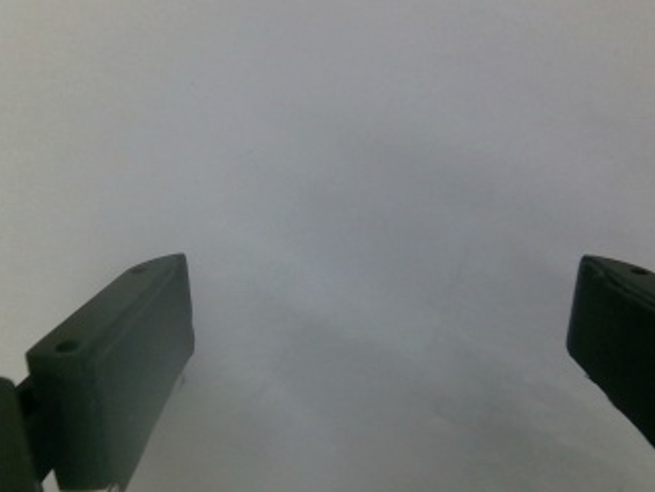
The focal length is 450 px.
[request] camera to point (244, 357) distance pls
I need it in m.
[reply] 0.121m
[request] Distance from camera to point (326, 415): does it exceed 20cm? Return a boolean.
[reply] false
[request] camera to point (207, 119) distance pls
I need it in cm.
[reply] 16.0cm
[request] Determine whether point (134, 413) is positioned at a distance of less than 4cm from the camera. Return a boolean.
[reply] false
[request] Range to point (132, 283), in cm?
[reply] 8.2cm
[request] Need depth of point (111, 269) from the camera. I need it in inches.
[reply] 5.2in
